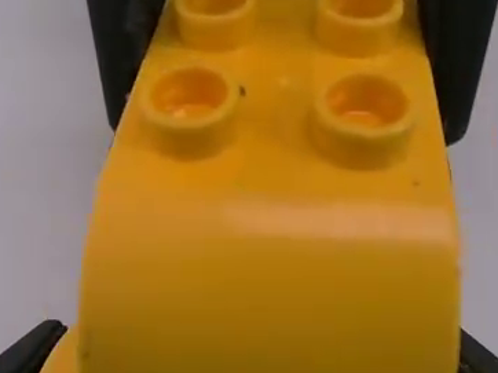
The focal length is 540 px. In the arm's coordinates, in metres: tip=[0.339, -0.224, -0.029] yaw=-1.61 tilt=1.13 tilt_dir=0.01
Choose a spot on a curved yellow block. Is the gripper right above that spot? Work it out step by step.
Curved yellow block: at (270, 311)
Spot straight below the gripper: (238, 347)
Error right in the picture ≈ 0.008 m
Error up in the picture ≈ -0.014 m (measured parallel to the ground, though from here the point appears above the landing spot)
Picture right, in the arm's axes = (cos(yaw), sin(yaw)) = (cos(-1.61), sin(-1.61)) = (-0.039, -0.999)
Picture up, in the arm's axes = (-sin(yaw), cos(yaw)) = (0.999, -0.039)
Move = error right × picture right + error up × picture up = 0.008 × (-0.039, -0.999) + (-0.014) × (0.999, -0.039) = (-0.014, -0.007) m
Target = tip + move = (0.339, -0.224) + (-0.014, -0.007) = (0.325, -0.231) m
Distance to move = √((-0.014)² + (-0.007)²) = 0.016 m
Lined up (within 0.02 m)? 0.016 < 0.02, so yes
